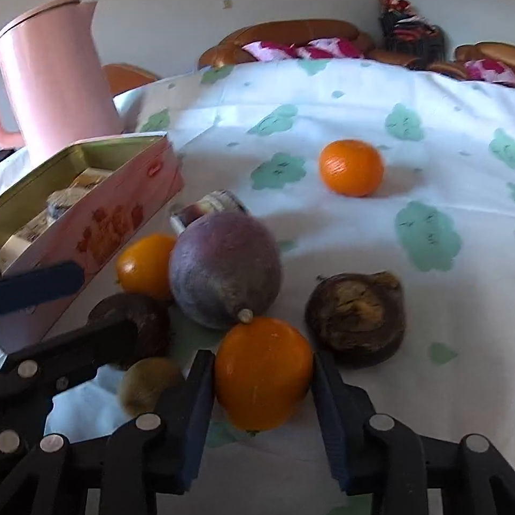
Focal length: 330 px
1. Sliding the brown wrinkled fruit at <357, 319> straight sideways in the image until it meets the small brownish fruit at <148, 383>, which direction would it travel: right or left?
left
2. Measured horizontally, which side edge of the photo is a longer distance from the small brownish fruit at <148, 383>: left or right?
right
